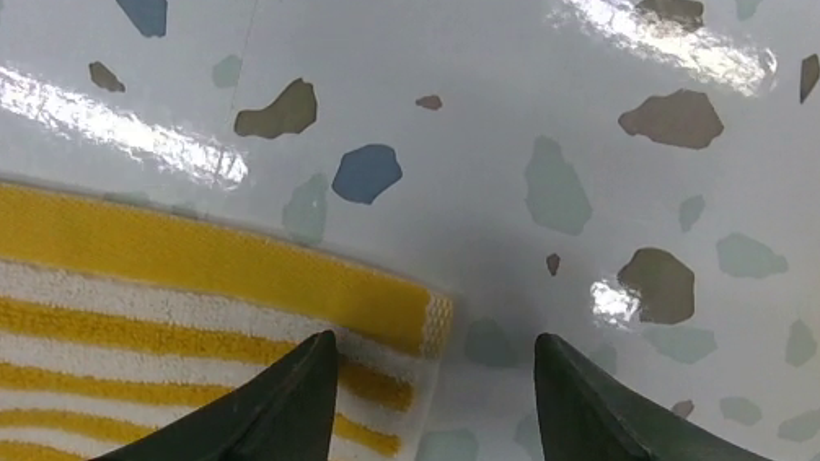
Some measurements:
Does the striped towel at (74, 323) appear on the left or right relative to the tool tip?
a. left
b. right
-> a
